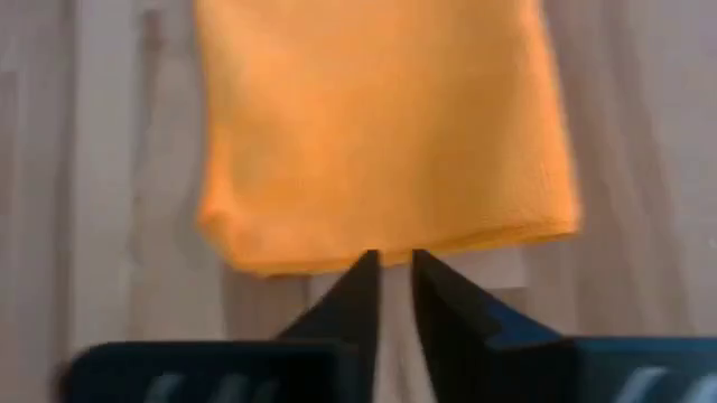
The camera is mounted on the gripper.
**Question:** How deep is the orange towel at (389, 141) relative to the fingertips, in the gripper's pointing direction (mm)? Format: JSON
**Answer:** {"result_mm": 60}

